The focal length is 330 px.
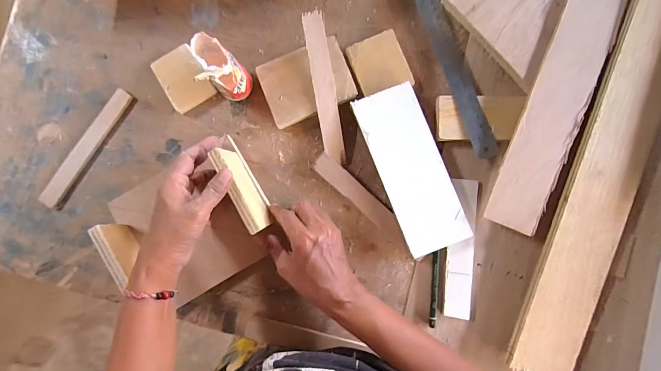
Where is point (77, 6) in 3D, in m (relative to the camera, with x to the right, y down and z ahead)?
(-0.317, -0.225, 0.419)

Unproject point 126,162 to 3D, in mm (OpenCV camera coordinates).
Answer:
(-252, -29, 412)

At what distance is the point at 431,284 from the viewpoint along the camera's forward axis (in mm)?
383

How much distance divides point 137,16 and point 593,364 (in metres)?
0.680

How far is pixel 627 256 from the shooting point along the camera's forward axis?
0.378 metres

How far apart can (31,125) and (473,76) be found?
1.792 ft

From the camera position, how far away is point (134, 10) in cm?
41.8

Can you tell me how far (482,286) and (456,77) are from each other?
24.4cm

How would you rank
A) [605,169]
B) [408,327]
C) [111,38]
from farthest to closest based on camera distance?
[111,38] → [605,169] → [408,327]

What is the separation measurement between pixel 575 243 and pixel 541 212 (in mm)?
48

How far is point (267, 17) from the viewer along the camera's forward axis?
0.417m

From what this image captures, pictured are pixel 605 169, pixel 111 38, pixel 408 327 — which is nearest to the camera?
pixel 408 327

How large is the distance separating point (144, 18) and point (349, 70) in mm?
268

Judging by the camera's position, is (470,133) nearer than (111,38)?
Yes

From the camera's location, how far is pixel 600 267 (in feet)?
1.195

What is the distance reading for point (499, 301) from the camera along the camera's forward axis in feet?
1.266

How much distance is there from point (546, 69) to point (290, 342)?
42.3 cm

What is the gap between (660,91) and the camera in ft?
1.217

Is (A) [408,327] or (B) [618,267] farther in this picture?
(B) [618,267]

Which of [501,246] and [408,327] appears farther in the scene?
[501,246]

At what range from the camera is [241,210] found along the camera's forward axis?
33.7cm

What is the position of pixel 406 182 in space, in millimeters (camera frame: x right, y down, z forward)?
(84, -3, 371)

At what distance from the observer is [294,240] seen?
0.331 m
